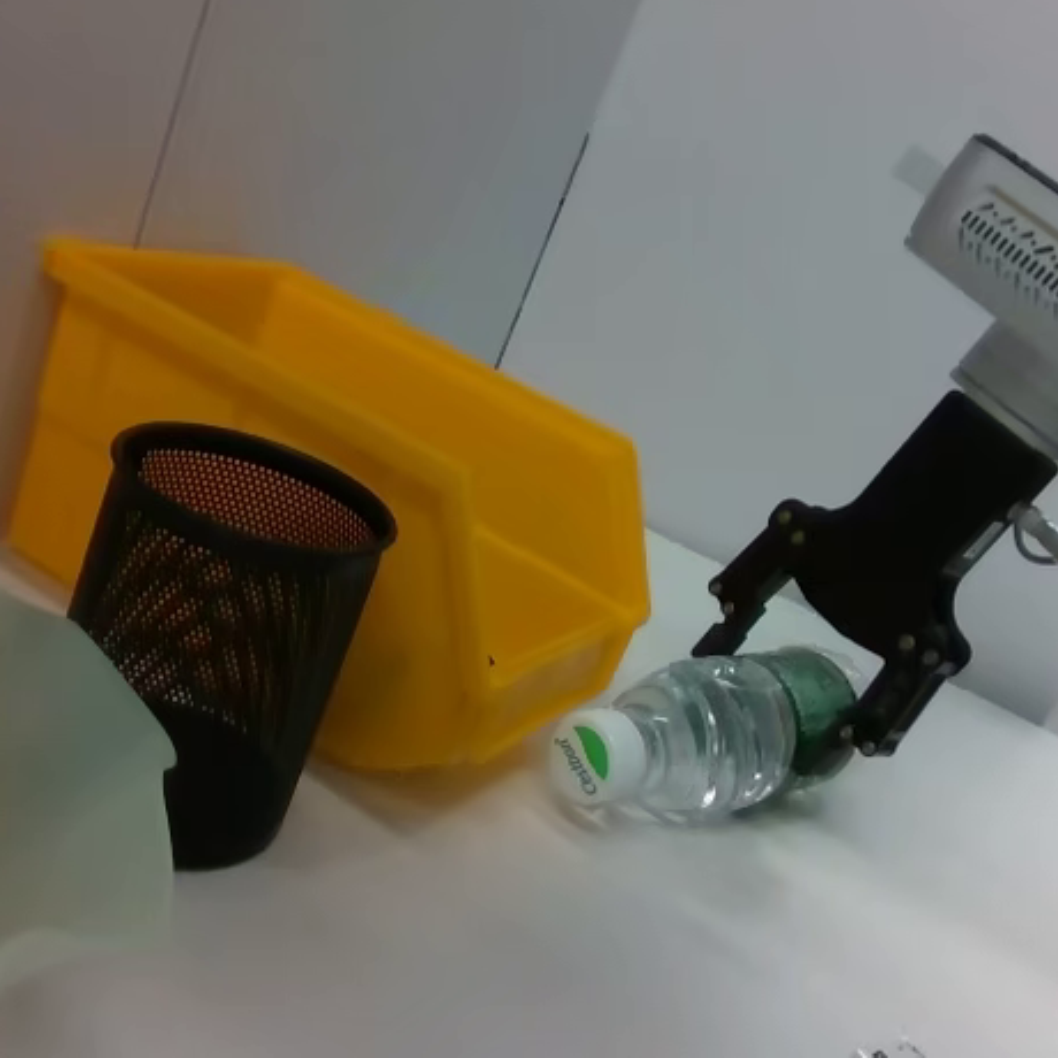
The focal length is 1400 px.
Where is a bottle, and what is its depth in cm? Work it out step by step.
Location: (718, 734)
Edge pixels: (696, 658), (715, 816)
Apparent size = √((715 - 696)² + (816 - 658)²) = 159 px
Real size ≈ 6.0 cm
Depth = focal length · real size / apparent size = 1400 · 6.0 / 159 = 52.8 cm
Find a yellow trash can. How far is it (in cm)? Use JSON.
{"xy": [509, 599], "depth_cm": 57.0}
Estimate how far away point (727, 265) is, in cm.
86.8
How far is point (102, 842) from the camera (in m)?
0.32
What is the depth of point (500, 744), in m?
0.48
